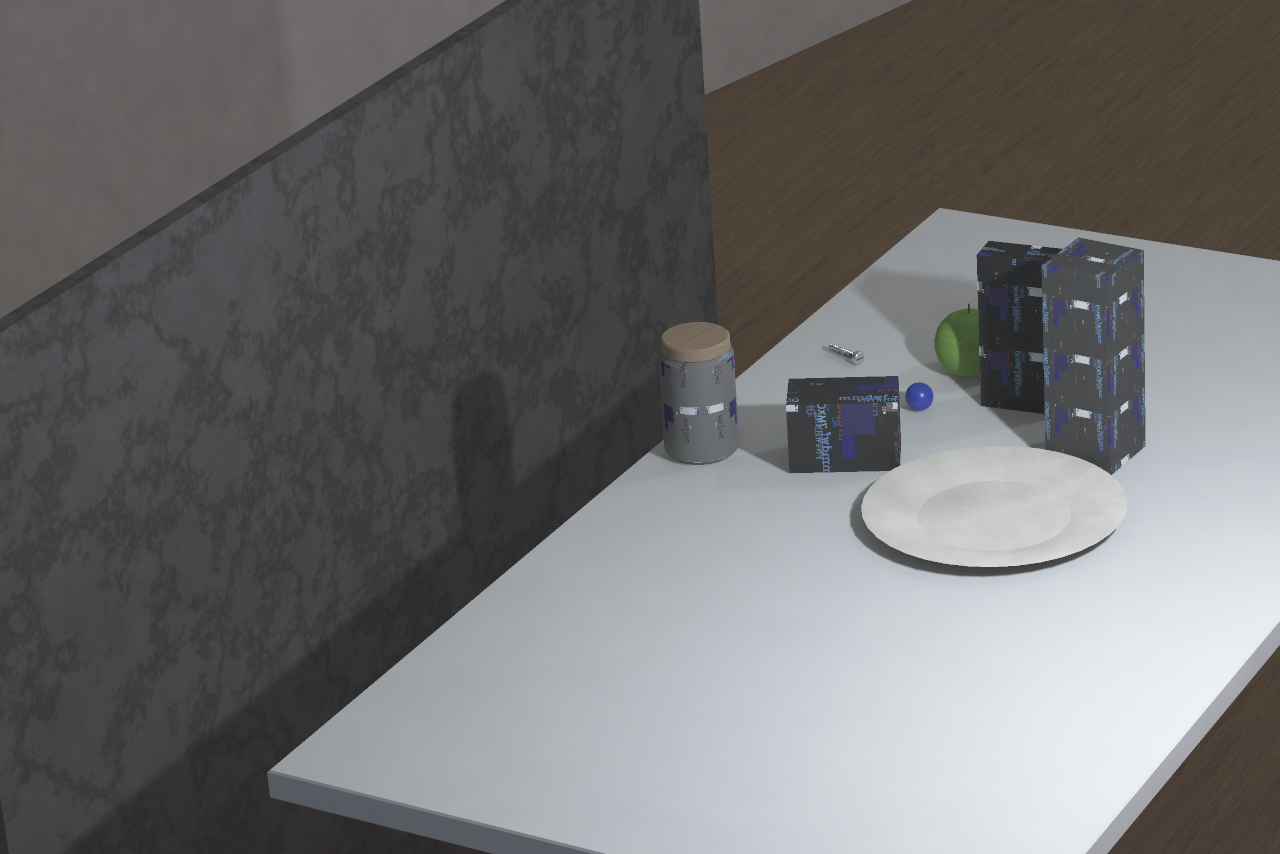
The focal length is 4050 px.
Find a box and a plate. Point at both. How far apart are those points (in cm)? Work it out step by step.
Box: pixel (1094, 352), depth: about 406.3 cm
Plate: pixel (994, 506), depth: about 406.1 cm
Difference across the image: about 18.4 cm
Depth difference = 406.3 - 406.1 = 0.2 cm
Distance = sqrt(difference across the image^2 + depth difference^2) = sqrt(18.4^2 + 0.2^2) = 18.4 cm
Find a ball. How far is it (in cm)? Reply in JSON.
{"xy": [919, 396], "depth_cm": 426.0}
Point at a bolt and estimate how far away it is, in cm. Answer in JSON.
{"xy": [854, 356], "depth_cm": 438.3}
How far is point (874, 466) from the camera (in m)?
4.154
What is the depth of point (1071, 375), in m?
4.090
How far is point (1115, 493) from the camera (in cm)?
404.7
